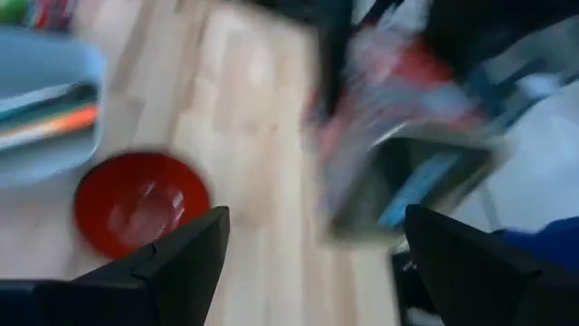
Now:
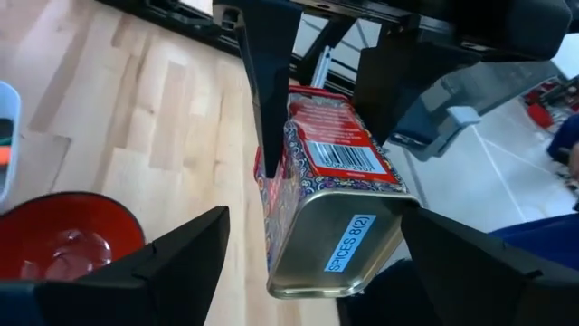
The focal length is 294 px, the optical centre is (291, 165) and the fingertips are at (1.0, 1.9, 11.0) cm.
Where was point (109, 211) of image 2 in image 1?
[179, 168]
